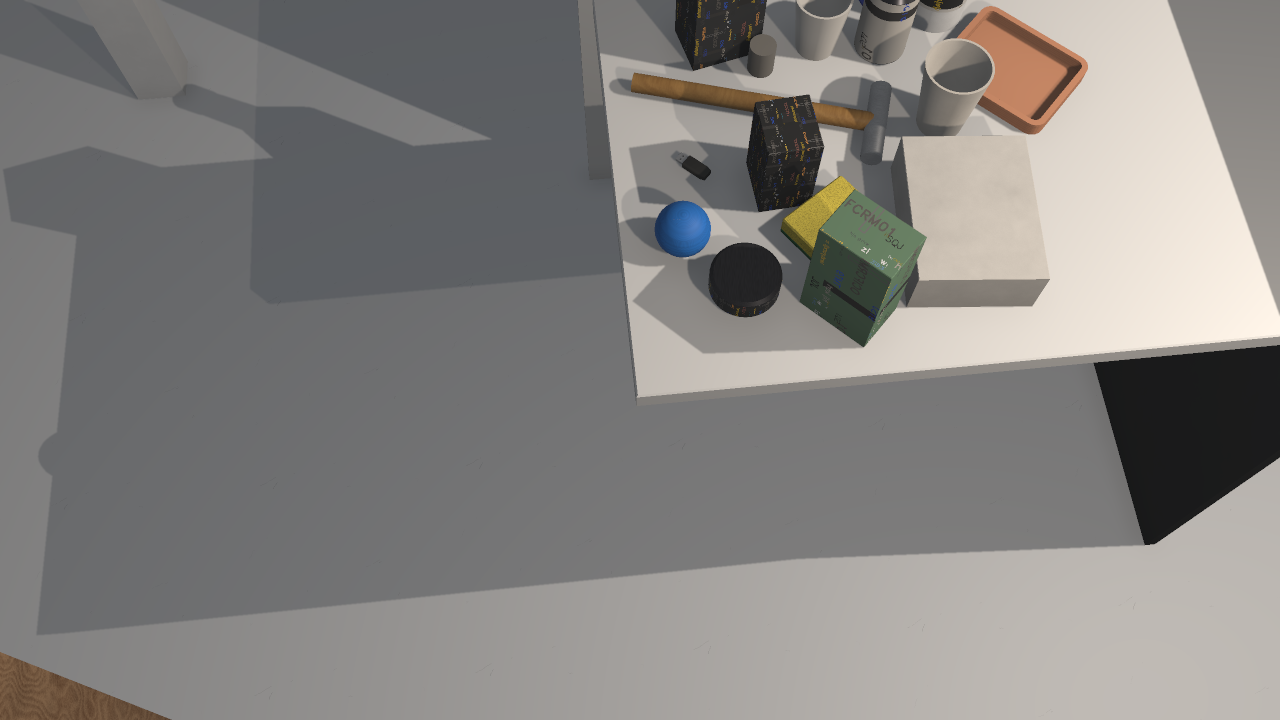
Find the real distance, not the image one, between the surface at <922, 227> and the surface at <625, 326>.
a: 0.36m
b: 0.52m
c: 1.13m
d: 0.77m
c

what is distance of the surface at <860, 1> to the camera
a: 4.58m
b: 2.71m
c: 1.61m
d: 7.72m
c

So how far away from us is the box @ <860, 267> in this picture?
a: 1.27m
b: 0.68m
a

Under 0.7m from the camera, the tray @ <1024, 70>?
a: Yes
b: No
b

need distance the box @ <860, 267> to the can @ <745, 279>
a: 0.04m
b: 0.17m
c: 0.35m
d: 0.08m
b

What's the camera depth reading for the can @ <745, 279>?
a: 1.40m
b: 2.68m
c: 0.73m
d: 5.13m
a

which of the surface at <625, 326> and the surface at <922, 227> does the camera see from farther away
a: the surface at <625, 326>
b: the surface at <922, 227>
a

